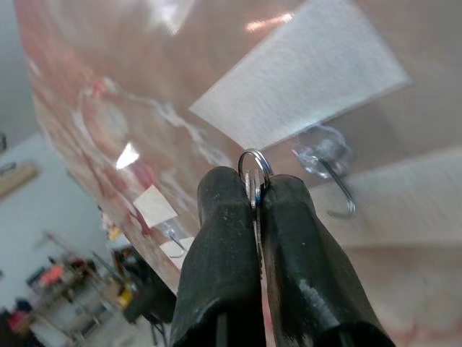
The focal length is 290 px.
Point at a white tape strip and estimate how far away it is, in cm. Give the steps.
Location: (303, 80)
Opposite edges: (272, 33), (313, 124)
Apparent size = √((313 - 272)² + (124 - 33)²) = 100 px
Real size ≈ 3.5 cm
Depth = focal length × real size / apparent size = 290 × 3.5 / 100 = 10.2 cm
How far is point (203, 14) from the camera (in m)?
0.11
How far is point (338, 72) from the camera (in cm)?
9.0
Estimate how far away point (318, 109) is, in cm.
10.2
